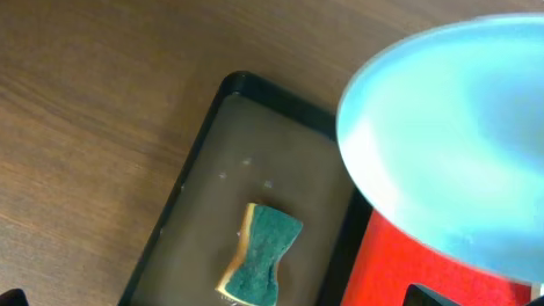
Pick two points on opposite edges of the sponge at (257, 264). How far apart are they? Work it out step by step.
True size ≈ 9.4 cm
Edge pixels: (243, 303), (278, 211)
Apparent size = sqrt((278 - 243)^2 + (303 - 211)^2) = 98 px
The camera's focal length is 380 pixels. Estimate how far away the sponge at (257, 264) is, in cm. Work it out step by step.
Distance from the camera = focal length * true size / apparent size = 380 * 9.4 / 98 = 36.4 cm
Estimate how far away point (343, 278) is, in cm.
35.8
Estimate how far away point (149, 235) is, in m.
0.369
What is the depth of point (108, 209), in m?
0.364
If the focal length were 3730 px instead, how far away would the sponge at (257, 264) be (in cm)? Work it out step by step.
Distance from the camera = focal length * true size / apparent size = 3730 * 9.4 / 98 = 357.8 cm
